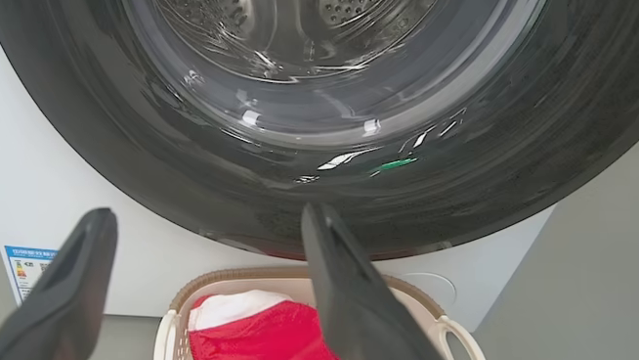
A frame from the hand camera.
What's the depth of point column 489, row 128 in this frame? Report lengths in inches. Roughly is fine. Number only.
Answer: 16
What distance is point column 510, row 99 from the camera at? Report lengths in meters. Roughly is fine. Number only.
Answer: 0.40
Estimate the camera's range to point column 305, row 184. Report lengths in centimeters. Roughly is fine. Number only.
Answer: 44
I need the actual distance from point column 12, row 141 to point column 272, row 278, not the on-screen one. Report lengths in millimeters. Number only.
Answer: 304
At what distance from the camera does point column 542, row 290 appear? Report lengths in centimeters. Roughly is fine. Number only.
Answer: 79
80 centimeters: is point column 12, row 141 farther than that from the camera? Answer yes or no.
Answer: no
